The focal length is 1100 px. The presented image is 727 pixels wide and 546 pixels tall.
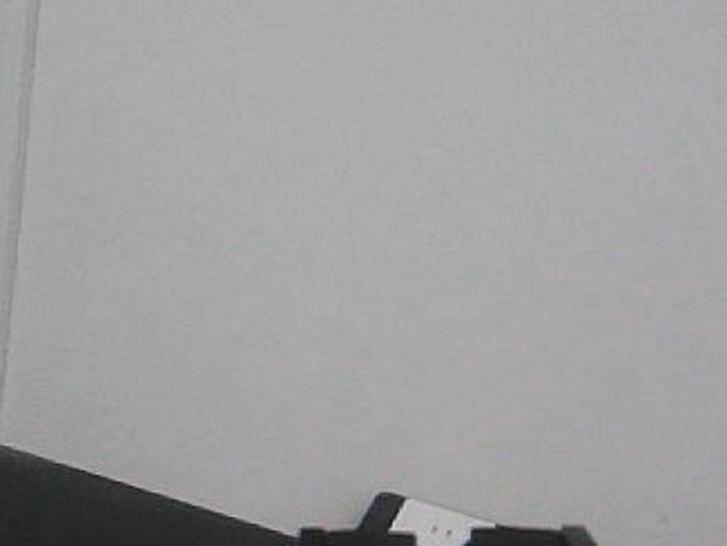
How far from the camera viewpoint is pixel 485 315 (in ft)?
2.961

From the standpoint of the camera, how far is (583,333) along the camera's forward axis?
87.0cm

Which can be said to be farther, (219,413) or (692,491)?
(219,413)

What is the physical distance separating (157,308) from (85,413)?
0.134 m

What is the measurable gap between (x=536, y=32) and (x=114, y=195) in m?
0.420

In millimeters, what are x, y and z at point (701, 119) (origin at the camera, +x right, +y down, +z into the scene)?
(255, -116, 822)

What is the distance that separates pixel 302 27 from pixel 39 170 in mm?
303

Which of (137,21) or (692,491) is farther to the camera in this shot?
(137,21)

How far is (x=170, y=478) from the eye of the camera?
3.417ft

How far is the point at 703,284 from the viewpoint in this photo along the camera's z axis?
0.829m

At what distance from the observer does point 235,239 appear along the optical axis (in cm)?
99.1

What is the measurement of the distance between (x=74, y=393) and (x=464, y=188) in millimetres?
442

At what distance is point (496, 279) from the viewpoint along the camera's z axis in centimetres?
89.6

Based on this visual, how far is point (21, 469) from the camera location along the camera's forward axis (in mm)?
1051

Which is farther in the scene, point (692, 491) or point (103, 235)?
point (103, 235)

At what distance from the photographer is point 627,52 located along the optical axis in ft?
2.760

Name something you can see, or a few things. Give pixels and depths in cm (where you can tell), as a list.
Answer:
- white wall [621,152]: 84.8 cm
- wall socket [424,527]

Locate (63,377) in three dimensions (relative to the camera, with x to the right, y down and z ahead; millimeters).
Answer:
(-287, 102, 1081)
